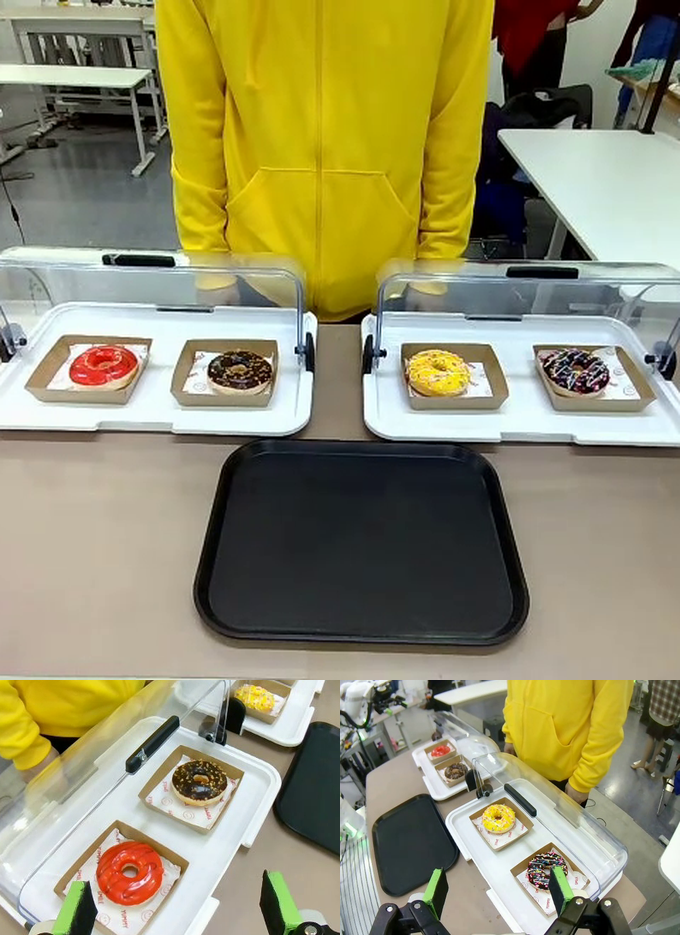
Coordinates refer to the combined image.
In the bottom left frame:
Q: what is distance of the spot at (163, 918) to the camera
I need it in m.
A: 0.402m
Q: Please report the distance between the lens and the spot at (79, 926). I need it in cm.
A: 11.2cm
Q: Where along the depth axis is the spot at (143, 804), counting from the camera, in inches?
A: 20.2in
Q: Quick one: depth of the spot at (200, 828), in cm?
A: 46.9cm
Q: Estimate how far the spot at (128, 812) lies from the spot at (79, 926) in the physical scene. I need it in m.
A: 0.397m
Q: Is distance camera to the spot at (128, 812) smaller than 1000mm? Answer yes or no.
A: Yes
